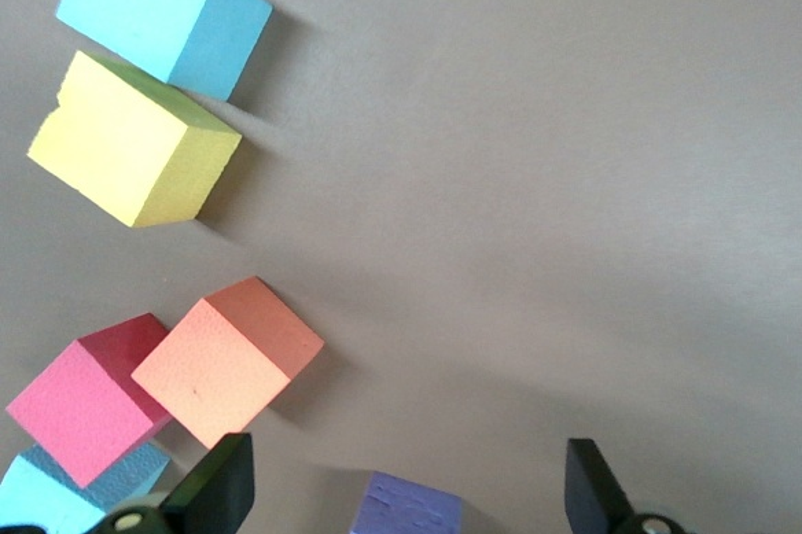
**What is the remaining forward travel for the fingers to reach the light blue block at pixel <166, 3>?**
approx. 9.0 cm

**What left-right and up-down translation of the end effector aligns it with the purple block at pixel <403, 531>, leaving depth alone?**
left by 1.2 cm, down by 9.7 cm

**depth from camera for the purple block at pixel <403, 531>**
approx. 29.3 cm

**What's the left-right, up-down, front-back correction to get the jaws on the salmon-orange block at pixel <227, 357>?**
left by 9.8 cm, up by 0.7 cm, forward by 10.1 cm

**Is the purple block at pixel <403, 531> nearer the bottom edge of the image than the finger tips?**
yes

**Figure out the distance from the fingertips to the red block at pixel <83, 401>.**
approx. 21.2 cm

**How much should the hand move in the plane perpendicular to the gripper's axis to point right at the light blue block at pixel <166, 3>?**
left by 11.5 cm, up by 17.3 cm

